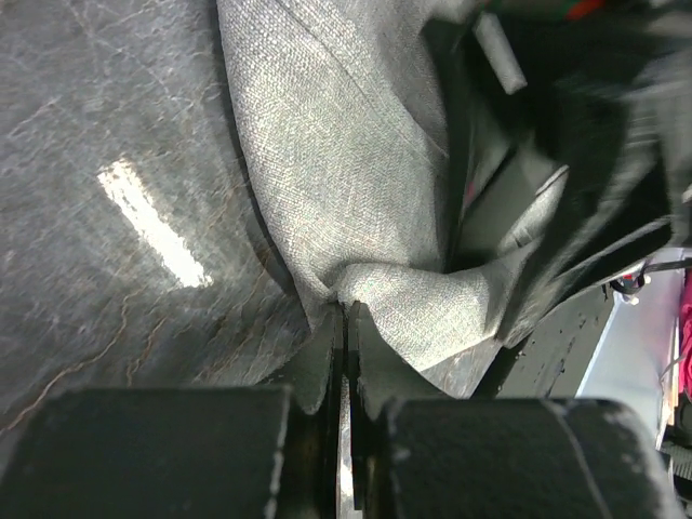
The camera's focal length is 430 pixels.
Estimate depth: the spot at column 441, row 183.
7.7 in
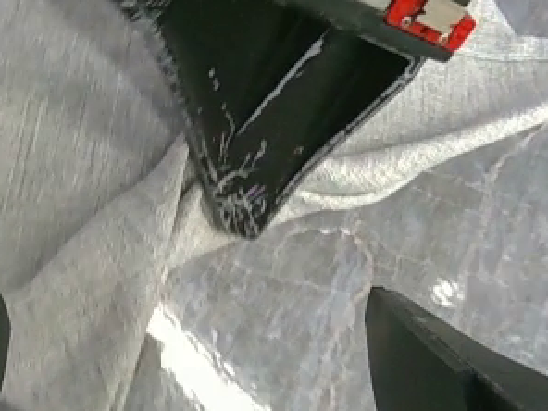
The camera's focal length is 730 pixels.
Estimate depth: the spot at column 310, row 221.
9.7 in
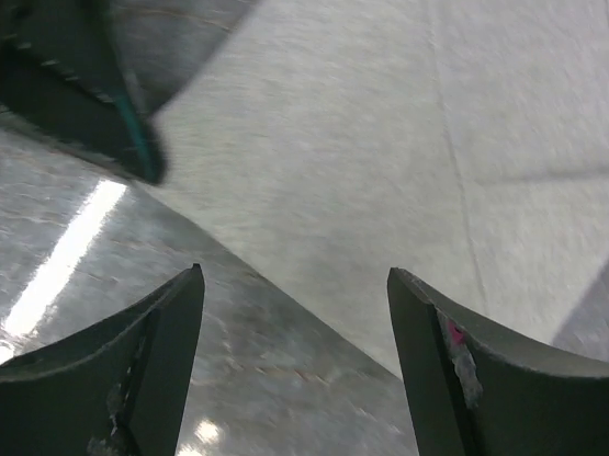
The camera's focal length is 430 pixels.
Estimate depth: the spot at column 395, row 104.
9.4 in
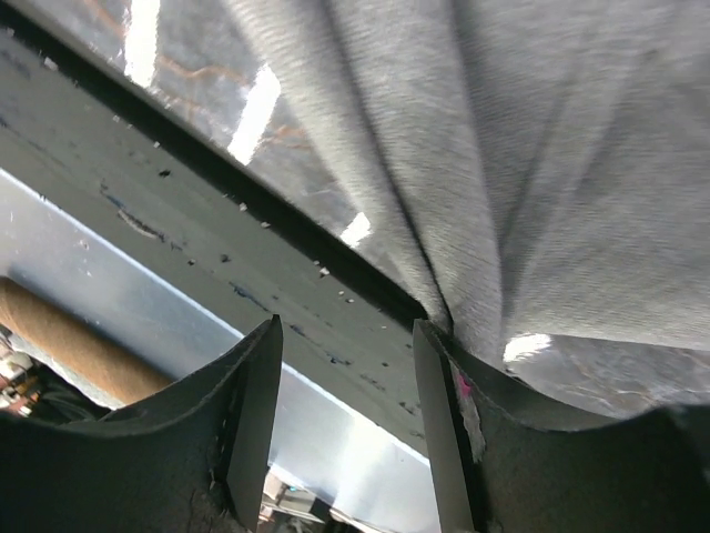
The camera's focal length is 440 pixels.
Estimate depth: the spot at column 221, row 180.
7.0 in
